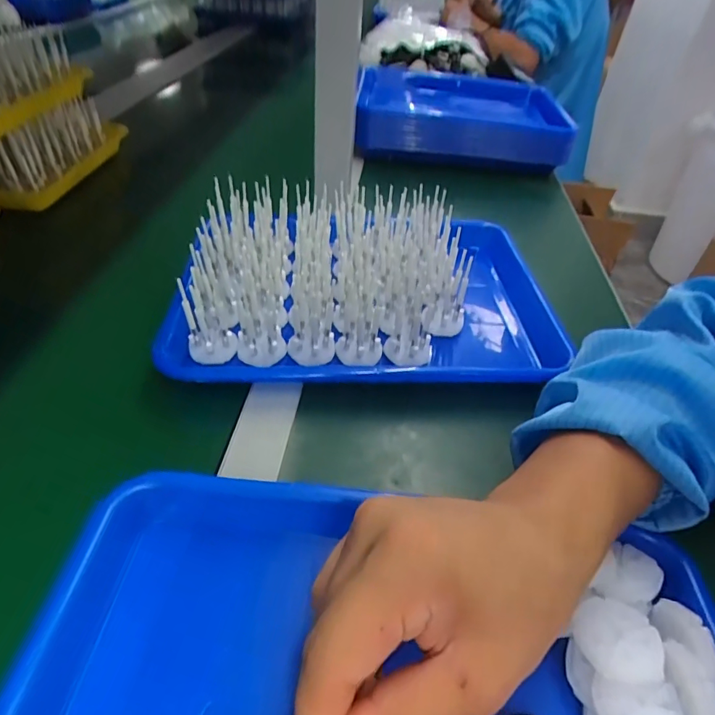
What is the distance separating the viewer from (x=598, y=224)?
1174 mm

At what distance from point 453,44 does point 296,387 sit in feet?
2.939

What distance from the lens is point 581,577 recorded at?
200 mm

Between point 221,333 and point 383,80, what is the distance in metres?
0.617

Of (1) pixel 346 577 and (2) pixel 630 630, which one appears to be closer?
(1) pixel 346 577

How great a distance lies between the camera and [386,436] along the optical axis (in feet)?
1.157

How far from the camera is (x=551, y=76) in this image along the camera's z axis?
1.488m

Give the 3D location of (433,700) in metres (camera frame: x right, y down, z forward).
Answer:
(0.026, 0.118, 0.164)

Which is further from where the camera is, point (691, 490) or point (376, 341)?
point (376, 341)

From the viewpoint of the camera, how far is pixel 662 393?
0.274 m

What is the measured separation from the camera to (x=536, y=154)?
0.671 m

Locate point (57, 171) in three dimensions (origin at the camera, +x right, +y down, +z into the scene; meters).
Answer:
(-0.366, -0.227, 0.583)

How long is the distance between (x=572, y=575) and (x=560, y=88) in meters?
1.876

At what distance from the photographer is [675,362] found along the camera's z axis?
275 millimetres

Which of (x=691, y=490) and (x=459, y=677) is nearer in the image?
(x=459, y=677)

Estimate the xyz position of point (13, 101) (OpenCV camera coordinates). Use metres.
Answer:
(-0.382, -0.284, 0.531)

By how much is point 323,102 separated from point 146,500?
1.358 ft

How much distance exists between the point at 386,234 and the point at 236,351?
7.47 inches

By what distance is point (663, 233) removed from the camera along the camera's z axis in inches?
81.52

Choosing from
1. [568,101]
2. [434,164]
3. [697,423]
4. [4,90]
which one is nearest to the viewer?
[697,423]

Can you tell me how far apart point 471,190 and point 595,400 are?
2.038ft

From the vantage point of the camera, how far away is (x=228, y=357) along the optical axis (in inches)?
15.23

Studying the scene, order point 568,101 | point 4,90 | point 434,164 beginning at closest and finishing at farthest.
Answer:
point 4,90, point 434,164, point 568,101
